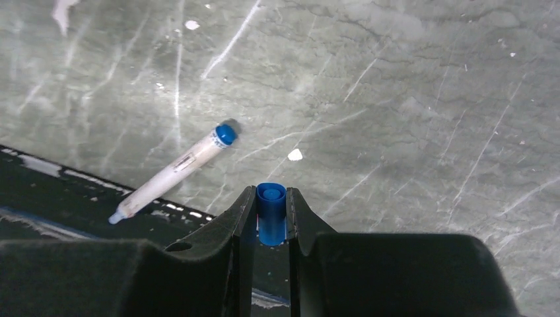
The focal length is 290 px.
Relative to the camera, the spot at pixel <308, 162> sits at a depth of 8 inches.
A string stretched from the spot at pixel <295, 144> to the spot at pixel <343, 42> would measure 3 inches.
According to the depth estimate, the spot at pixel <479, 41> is 6 inches from the camera.
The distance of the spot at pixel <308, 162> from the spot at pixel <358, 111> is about 2 inches.
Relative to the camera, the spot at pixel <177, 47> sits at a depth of 7 inches.
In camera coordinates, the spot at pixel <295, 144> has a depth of 8 inches.
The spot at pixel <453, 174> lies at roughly 8 inches from the camera.
